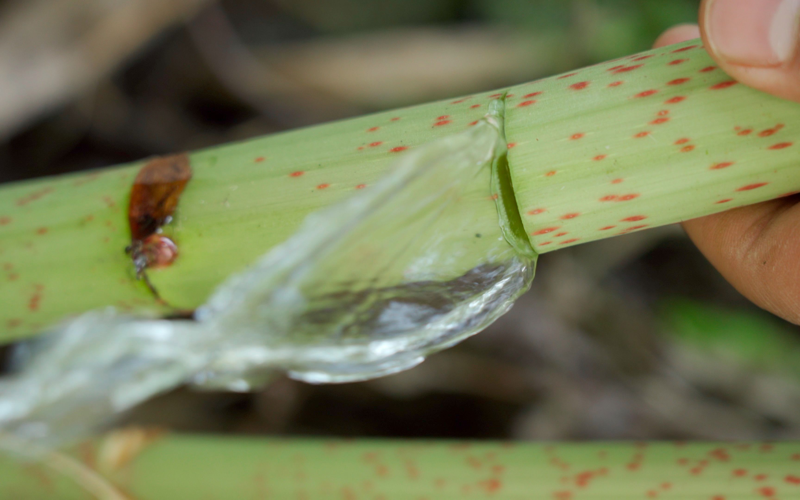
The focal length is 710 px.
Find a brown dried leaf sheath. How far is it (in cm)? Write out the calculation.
Position in the image: (157, 194)
Opposite edges: (131, 239), (182, 153)
Apparent size = √((182 − 131)² + (239 − 153)²) = 100 px
Real size ≈ 1.3 cm
Depth = focal length × real size ÷ apparent size = 710 × 1.3 ÷ 100 = 9.2 cm
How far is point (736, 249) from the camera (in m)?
0.110
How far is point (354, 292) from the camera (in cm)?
8.7
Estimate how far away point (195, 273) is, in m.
0.090
